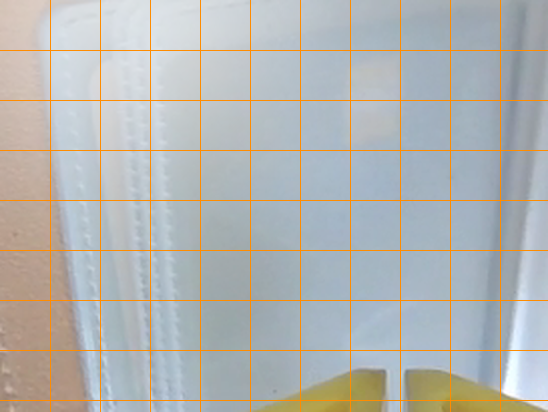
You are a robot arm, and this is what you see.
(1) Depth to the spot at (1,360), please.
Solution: roughly 101 mm
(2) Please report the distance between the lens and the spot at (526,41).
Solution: roughly 120 mm
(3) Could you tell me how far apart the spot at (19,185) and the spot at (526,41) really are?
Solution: roughly 77 mm
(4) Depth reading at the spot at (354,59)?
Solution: roughly 105 mm
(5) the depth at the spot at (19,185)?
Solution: roughly 93 mm
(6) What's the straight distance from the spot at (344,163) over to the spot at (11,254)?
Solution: roughly 45 mm
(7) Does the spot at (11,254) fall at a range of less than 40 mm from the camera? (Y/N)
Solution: N
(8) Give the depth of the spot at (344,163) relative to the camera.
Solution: roughly 113 mm
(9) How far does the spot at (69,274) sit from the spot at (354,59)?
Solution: roughly 45 mm
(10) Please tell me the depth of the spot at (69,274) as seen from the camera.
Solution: roughly 99 mm
